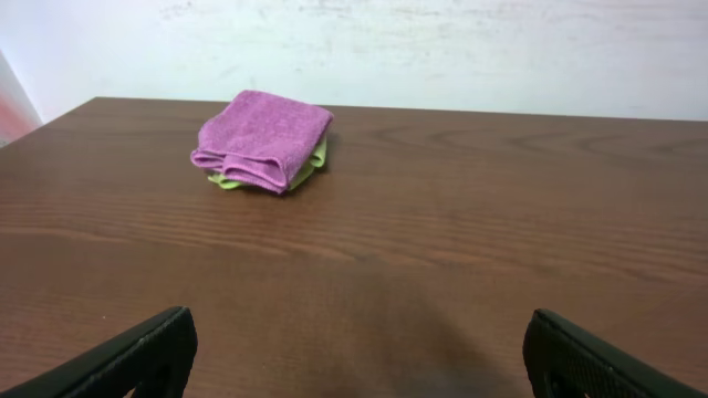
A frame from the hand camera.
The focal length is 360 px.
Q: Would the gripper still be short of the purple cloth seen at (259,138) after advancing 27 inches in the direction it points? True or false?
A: False
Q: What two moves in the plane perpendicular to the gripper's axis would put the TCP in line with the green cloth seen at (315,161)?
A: 4.8 centimeters left, 7.2 centimeters down
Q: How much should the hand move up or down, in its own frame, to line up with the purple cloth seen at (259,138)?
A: 4.2 centimeters down
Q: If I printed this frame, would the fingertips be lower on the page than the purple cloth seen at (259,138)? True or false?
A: True
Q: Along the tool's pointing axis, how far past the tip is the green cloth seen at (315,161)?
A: 32.3 centimeters
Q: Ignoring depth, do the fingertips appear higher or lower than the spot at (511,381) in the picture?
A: Higher
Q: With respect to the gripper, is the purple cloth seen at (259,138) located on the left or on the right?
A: Left
